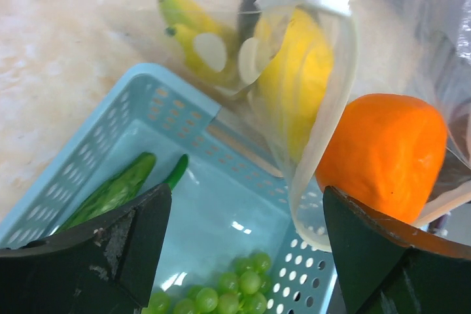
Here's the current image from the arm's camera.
> If the lens is focused on the orange located at (384, 154), should I tell the photographer to turn the focus nearer or farther to sharpen the cucumber located at (117, 190)?
(A) farther (B) nearer
(A) farther
> Which way, left or right, would the cucumber located at (117, 190) travel in the picture if someone kicked it straight away from the green grapes located at (231, 288)?
(A) right (B) left
(B) left
> Nudging the cucumber located at (117, 190) sideways with fingers on its left side in the camera's view: away from the gripper or toward the gripper?
(A) away from the gripper (B) toward the gripper
(B) toward the gripper
> Measuring horizontal pixel position from the image's left edge, is the orange located at (384, 154) nearer to that edge than the green grapes located at (231, 288)?
(A) yes (B) no
(B) no
> The orange located at (384, 154) would fall on which page of a book spread, left or right, if the image is printed as-is?
(A) right (B) left
(A) right
